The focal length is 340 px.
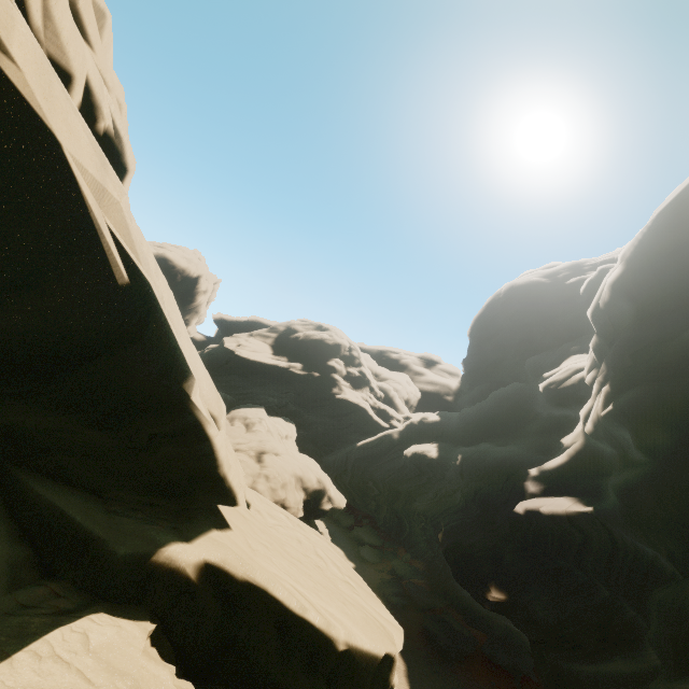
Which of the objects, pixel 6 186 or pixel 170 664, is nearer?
pixel 6 186

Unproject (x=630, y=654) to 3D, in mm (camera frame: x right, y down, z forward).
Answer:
(13638, 14768, 16438)

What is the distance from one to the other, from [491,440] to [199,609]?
40.0m

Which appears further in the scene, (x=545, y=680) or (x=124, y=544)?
(x=545, y=680)

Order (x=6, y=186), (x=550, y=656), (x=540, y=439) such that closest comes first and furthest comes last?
(x=6, y=186) → (x=550, y=656) → (x=540, y=439)

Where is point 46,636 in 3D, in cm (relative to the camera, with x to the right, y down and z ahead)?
(-342, 336, 396)

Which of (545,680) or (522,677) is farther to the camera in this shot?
(522,677)

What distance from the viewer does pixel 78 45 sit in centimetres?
696

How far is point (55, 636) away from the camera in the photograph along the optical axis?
13.1 ft

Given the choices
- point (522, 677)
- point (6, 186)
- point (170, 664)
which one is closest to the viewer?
point (6, 186)

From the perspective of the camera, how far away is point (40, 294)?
402 centimetres

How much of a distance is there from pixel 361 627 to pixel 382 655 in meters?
0.72

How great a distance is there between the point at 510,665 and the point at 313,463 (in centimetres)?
2406

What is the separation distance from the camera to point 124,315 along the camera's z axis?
4402 mm

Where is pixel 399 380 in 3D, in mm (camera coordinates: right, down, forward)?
(12402, 8067, 77062)

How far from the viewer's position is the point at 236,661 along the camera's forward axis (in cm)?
596

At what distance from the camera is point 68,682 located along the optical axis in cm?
361

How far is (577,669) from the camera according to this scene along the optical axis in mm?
16391

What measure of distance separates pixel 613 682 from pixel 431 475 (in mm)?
26927

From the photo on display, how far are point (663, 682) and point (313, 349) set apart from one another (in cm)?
4770

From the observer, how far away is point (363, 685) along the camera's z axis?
23.3 ft

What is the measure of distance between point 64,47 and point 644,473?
24.7m

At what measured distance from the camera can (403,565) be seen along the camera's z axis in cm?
3450
